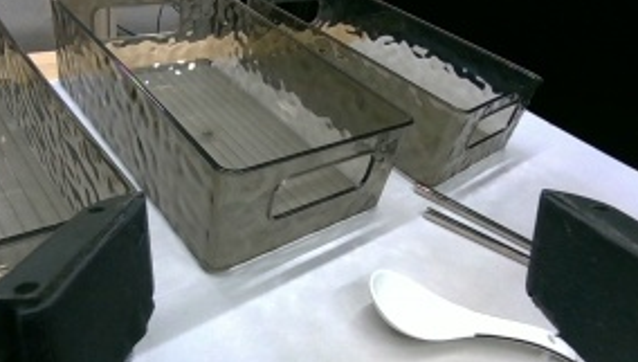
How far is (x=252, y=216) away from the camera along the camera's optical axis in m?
0.273

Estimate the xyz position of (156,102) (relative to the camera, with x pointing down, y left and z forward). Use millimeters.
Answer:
(-45, 92, 273)

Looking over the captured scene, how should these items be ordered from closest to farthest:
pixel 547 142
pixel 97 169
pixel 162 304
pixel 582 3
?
pixel 97 169 < pixel 162 304 < pixel 547 142 < pixel 582 3

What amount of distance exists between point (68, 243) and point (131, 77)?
9.37 inches

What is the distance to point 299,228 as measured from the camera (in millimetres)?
312

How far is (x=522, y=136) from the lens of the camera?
0.536 meters

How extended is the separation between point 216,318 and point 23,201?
0.142 meters

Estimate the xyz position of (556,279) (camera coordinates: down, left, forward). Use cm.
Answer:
(1.8, -4.2, 8.8)

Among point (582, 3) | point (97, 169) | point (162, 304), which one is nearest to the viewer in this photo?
point (97, 169)

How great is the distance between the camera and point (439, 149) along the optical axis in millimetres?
389

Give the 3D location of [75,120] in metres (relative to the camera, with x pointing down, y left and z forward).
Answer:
(-0.031, 0.125, 0.244)

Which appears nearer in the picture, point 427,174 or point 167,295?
point 167,295

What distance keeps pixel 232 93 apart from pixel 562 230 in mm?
405

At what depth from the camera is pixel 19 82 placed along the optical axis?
0.309m

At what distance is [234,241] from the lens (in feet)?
0.904

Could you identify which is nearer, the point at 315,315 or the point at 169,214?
the point at 315,315

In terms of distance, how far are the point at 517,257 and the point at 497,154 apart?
152 mm

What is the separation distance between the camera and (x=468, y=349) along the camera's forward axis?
282mm

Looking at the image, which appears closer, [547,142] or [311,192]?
[311,192]

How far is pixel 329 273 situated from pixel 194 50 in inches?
11.64

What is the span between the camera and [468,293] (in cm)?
32.0

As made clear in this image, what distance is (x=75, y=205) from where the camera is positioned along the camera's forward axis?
28.3cm

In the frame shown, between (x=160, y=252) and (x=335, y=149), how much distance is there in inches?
4.73
